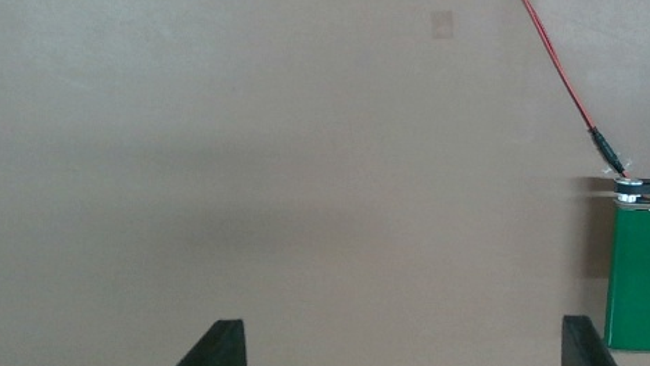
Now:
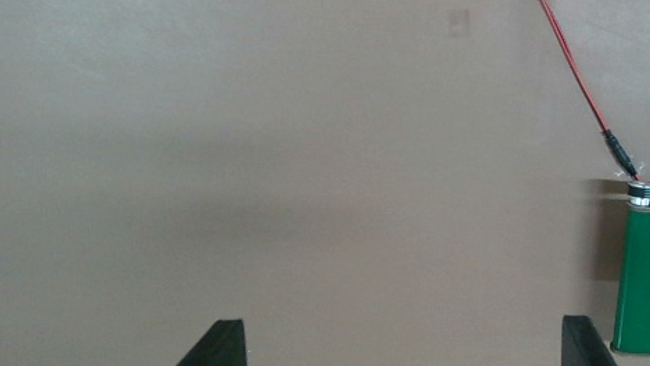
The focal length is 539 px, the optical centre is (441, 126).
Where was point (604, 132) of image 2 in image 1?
[591, 130]
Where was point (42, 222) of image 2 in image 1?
[32, 233]
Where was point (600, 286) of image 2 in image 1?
[590, 283]
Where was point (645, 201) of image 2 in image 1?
[632, 198]
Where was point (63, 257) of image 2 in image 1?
[54, 267]
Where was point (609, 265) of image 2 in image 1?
[599, 262]
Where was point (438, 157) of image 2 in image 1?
[425, 158]
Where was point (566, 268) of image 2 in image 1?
[556, 266]
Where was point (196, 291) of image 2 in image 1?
[187, 298]
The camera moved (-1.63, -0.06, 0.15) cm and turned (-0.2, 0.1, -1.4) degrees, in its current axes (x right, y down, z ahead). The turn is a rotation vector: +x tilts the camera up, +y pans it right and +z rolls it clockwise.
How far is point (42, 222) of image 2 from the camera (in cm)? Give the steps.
Same point in image 1: (32, 233)
Lens distortion: small
With the camera's turn undone = (32, 233) rotated by (0.2, -0.1, 1.4) degrees = (28, 221)
Parallax in x = 28 - 42 = -14 px
Pixels from centre = 28 - 441 = -413 px
Depth = (focal length × move right - pixels from centre × move ahead) / parallax = (539 × (-1.63) - (-413) × 0.15) / (-14) = (-878.57 - (-61.95)) / (-14) = -816.62 / (-14) = 58.3 cm
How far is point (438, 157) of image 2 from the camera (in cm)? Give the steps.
Same point in image 1: (425, 158)
Lens distortion: small
With the camera's turn undone = (425, 158) rotated by (0.2, -0.1, 1.4) degrees = (423, 156)
Parallax in x = 423 - 438 = -15 px
Pixels from centre = 423 - 441 = -18 px
Depth = (focal length × move right - pixels from centre × move ahead) / parallax = (539 × (-1.63) - (-18) × 0.15) / (-15) = (-878.57 - (-2.7)) / (-15) = -875.87 / (-15) = 58.4 cm
